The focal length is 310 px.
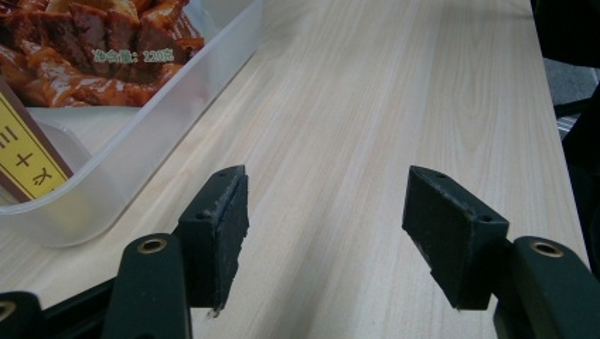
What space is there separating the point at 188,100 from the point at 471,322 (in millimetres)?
193

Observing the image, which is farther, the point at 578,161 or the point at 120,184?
the point at 578,161

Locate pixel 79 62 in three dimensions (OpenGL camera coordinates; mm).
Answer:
(-126, 61, -175)

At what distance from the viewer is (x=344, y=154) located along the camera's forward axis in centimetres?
20.7

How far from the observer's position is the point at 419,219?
9.4 centimetres

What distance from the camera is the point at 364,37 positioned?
298 millimetres

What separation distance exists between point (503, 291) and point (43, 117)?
0.261 meters

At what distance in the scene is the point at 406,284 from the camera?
0.159m

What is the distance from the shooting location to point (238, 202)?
0.086m

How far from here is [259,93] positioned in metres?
0.235

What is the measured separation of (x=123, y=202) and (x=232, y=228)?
0.107 metres

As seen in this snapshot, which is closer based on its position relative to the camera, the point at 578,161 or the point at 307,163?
the point at 307,163

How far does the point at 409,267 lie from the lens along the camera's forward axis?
16.4 cm

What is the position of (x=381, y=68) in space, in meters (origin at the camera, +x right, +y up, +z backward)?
(0.071, 0.089, -0.270)

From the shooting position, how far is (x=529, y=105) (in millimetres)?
258

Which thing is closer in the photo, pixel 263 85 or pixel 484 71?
pixel 263 85

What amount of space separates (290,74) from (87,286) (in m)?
0.197

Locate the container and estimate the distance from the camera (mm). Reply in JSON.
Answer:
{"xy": [170, 112], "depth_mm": 167}
